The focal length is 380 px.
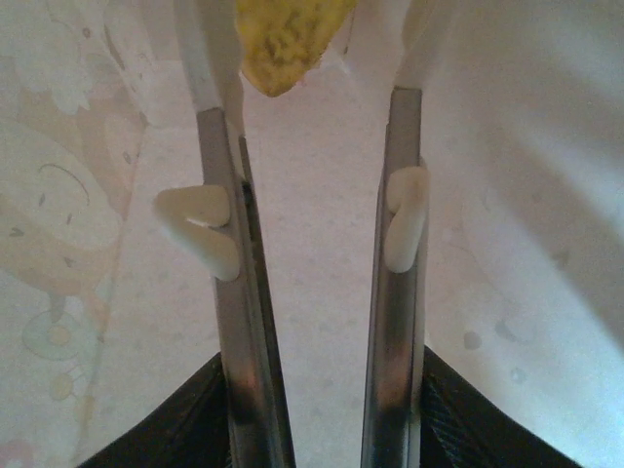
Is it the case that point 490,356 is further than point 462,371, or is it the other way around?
point 462,371

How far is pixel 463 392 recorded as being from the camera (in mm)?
66

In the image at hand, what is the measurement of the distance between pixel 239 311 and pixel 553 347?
0.479 feet

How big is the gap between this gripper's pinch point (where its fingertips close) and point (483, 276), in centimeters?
11.8

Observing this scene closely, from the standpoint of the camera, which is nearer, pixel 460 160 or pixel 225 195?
pixel 225 195

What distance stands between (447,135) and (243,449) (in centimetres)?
15.8

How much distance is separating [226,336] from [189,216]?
24 mm

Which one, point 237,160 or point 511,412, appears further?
point 511,412

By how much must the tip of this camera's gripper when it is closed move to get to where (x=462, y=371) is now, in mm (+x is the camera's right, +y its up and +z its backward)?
(87, -48, -129)

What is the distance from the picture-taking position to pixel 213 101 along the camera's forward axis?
84 mm

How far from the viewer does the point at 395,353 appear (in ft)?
0.246

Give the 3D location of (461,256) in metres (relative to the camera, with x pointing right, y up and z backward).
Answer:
(0.075, -0.010, -0.191)

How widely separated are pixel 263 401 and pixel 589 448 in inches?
6.39

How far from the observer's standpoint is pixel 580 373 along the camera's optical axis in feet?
0.496

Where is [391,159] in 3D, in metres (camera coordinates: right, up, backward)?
(0.017, 0.017, -0.085)

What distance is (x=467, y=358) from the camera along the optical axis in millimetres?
216

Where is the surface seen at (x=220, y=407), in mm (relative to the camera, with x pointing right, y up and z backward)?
(-18, -34, -75)

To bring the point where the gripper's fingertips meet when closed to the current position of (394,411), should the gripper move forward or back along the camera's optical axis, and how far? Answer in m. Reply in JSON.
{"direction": "back", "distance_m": 0.023}

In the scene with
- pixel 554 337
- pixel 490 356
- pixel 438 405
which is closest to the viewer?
pixel 438 405

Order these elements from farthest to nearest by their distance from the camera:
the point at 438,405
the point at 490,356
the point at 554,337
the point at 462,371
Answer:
the point at 462,371, the point at 490,356, the point at 554,337, the point at 438,405

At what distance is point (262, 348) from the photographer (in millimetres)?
74

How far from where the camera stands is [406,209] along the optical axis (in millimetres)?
79

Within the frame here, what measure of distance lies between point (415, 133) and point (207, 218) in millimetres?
49

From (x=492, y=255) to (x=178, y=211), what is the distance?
0.486ft

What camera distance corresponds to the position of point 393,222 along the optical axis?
8.0 centimetres

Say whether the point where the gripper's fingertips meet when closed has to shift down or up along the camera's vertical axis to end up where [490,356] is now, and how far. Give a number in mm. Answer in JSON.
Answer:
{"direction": "down", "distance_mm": 30}

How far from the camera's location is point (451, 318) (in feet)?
0.711
